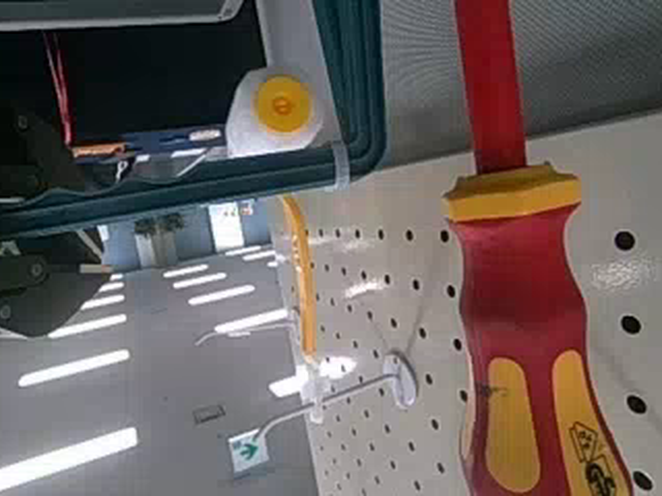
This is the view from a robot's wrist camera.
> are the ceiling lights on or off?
they're on
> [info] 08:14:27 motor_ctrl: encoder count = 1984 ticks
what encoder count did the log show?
the log shows an encoder count of 1984 ticks.
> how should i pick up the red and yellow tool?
grip it firmly by its thick red and yellow handle and lift it gently off the pegboard.
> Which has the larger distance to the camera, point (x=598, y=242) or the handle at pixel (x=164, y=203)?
point (x=598, y=242)
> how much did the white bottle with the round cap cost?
can't tell from the photo
